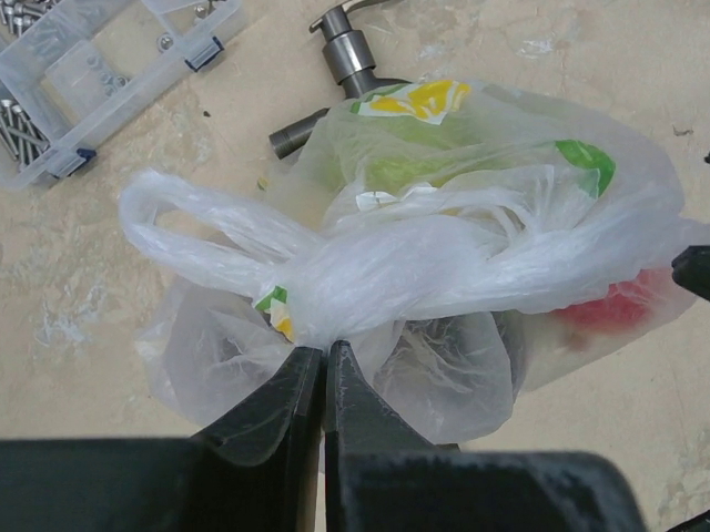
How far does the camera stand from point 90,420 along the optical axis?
354 mm

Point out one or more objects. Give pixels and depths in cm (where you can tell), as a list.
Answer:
- red fruit [607, 310]
- bag [407, 261]: 14.7 cm

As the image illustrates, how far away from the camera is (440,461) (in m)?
0.032

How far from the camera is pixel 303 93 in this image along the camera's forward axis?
0.330 meters

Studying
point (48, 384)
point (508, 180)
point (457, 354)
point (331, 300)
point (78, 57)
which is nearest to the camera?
point (331, 300)

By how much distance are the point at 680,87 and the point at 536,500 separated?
1.265ft

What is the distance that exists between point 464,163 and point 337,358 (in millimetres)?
93

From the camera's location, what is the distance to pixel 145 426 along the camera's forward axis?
0.353 metres

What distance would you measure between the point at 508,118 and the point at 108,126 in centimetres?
26.7

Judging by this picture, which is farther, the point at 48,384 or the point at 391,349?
the point at 48,384

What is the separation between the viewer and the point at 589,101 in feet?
1.069

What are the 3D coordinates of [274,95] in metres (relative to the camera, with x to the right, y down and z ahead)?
(-0.056, -0.118, 0.331)

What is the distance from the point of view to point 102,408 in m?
0.353

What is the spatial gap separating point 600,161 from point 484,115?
0.051 metres

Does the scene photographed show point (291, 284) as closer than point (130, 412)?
Yes

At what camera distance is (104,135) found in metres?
0.327

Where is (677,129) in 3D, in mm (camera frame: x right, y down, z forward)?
(221, -94, 326)

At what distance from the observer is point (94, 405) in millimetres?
353
